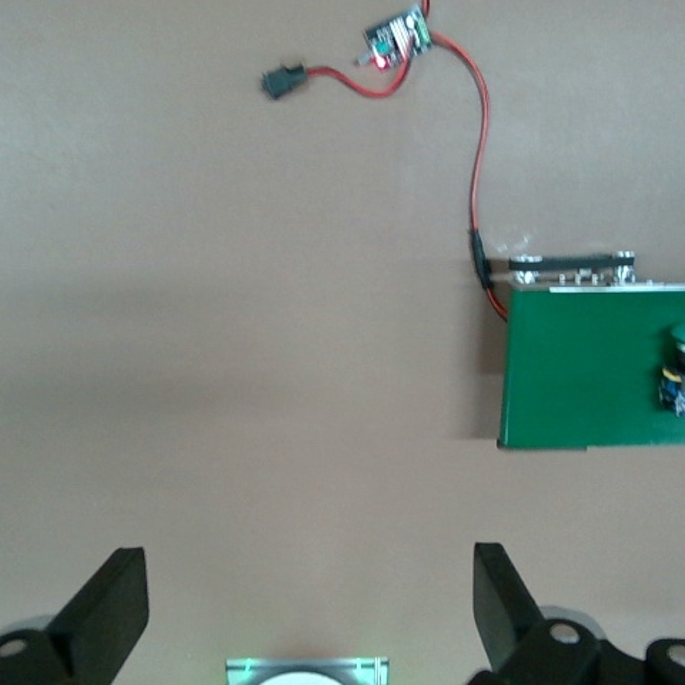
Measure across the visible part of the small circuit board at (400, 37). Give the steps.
Physical size ≈ 6.2 cm
Opposite edges: (359, 59), (425, 25)
Size in the image = √((425 − 359)² + (59 − 25)²) = 74 px
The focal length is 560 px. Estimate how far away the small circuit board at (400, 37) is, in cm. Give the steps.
Distance from the camera = focal length × physical size ÷ size in the image = 560 × 6.2 ÷ 74 = 46.9 cm
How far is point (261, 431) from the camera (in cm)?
57.8
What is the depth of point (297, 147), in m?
0.502
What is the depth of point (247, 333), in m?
0.549
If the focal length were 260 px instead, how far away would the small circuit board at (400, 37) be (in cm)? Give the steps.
Distance from the camera = focal length × physical size ÷ size in the image = 260 × 6.2 ÷ 74 = 21.8 cm
